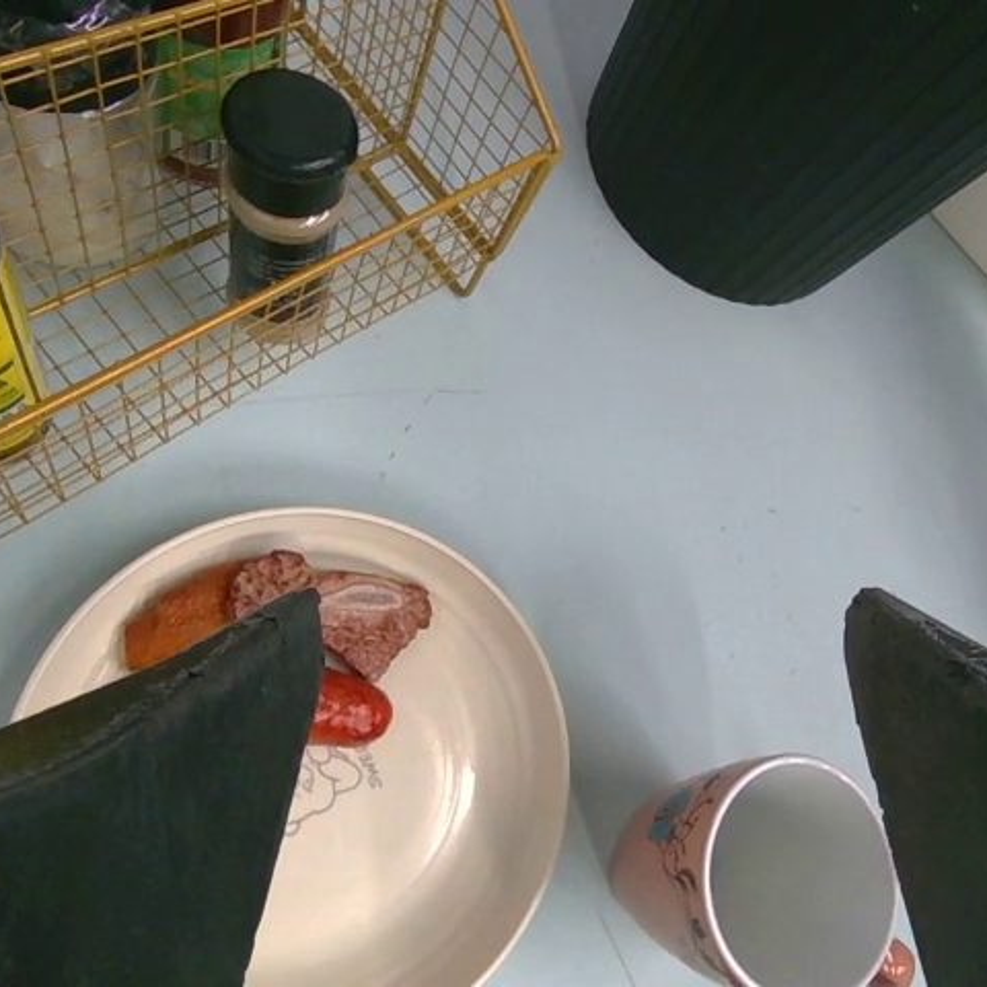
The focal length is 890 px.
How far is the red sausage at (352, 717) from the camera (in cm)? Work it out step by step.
Real span ≈ 2.5 cm
Opposite edges: (346, 745), (362, 679)
Span in pixels = √((362 - 346)² + (745 - 679)²) = 68 px
Distance from the camera = focal length · real span / span in pixels = 890 · 2.5 / 68 = 32.7 cm
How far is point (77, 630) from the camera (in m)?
0.305
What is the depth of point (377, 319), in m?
0.417
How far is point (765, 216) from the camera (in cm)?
44.2
